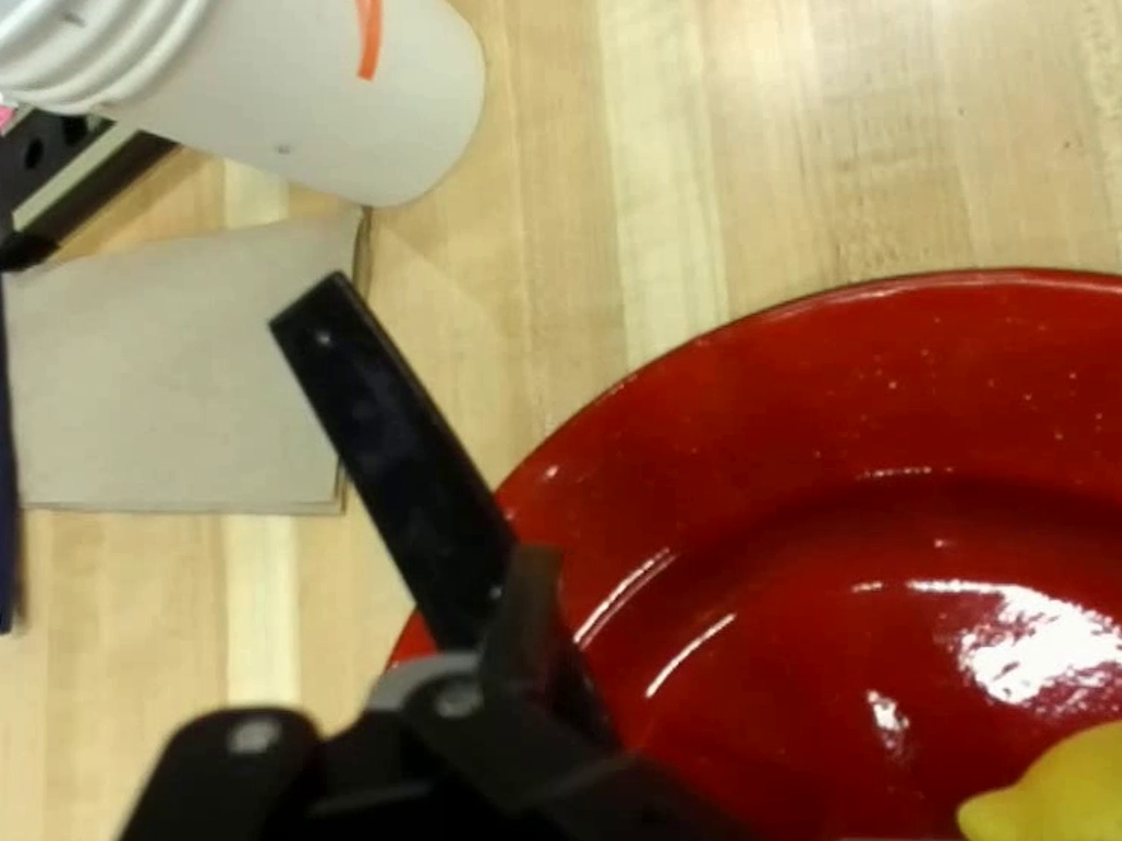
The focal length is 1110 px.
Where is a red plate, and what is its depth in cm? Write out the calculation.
Location: (878, 508)
Edge pixels: (1040, 272), (1095, 723)
Size in pixels = √((1095 - 1040)² + (723 - 272)²) = 454 px
Physical size ≈ 7.8 cm
Distance from the camera = focal length × physical size / size in pixels = 1110 × 7.8 / 454 = 19.1 cm
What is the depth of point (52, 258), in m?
0.374
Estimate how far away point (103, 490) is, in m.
0.338
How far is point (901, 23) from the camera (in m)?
0.233
